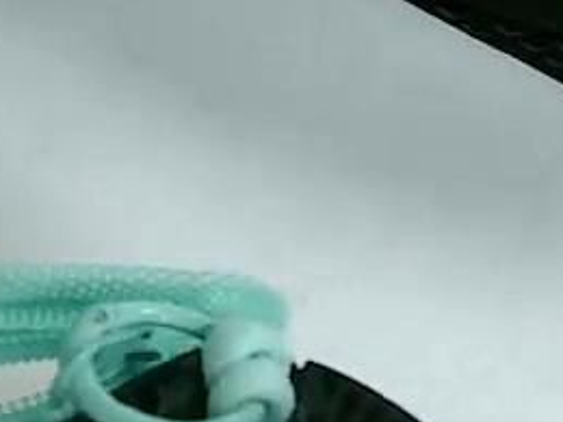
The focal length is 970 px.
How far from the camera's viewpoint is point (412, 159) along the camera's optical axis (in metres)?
0.387

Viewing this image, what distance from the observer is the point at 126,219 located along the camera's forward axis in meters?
0.354

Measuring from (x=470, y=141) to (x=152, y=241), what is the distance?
0.136m

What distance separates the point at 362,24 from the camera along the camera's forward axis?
413 mm

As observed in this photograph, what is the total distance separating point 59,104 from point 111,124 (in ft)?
0.068

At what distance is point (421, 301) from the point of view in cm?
35.8

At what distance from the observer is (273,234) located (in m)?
0.361

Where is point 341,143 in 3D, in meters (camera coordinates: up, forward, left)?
(0.026, 0.384, -0.023)

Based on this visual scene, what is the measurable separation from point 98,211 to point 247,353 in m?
0.237

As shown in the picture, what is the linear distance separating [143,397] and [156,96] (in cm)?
26.6

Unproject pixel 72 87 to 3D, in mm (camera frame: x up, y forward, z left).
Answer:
(47, 376, 80)

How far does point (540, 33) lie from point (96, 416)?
0.425m

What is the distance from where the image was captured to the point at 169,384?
0.411 ft

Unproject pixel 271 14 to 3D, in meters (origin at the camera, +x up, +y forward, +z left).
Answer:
(0.082, 0.408, 0.004)

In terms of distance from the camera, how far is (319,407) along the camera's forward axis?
4.80 inches

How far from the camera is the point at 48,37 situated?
1.260 feet

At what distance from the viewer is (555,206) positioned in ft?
1.271

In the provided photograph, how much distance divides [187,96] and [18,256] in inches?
3.60
